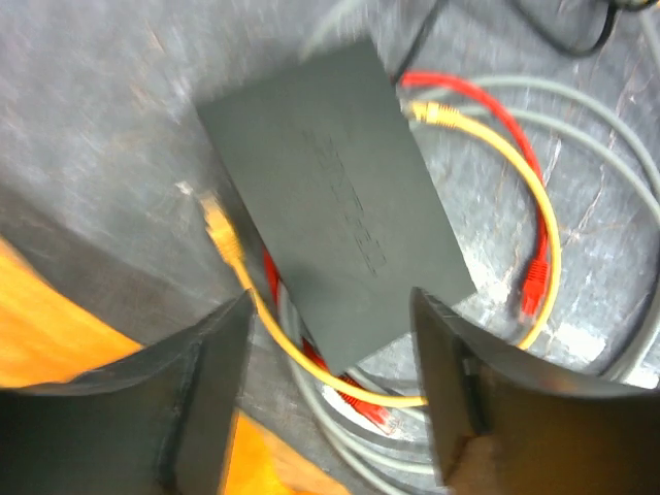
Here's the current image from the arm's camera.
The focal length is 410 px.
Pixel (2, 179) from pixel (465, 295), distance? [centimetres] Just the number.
27.1
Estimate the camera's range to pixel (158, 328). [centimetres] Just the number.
24.0
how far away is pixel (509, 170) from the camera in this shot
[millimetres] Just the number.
267
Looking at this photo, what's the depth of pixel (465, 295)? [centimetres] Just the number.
23.4
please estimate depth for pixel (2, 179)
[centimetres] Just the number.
22.6
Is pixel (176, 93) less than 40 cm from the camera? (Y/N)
Y
